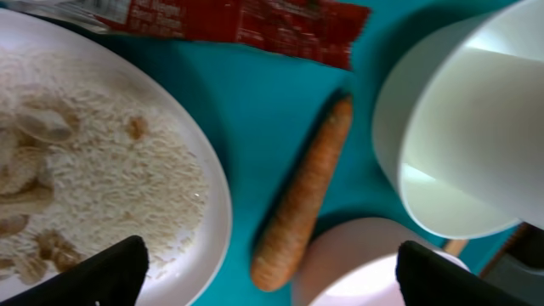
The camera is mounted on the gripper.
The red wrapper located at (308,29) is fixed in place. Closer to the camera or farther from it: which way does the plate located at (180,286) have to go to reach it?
Closer
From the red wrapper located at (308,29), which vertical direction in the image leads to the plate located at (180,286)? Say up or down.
Down
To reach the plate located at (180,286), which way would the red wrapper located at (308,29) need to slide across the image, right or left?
Left
